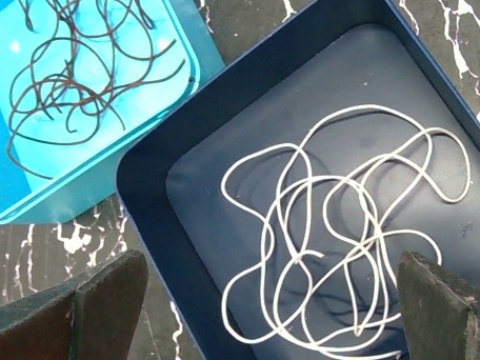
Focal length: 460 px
Question: If this photo were placed immediately to the left of another photo, would the dark blue tray seen at (345, 57) be closer to the join than to this photo's outer edge?
[1] no
[2] yes
Answer: 2

Question: Suppose someone pokes the dark blue tray seen at (345, 57) so it slides left in the picture; does it go away from the centre or toward the centre of the frame?
[1] away from the centre
[2] toward the centre
Answer: 2

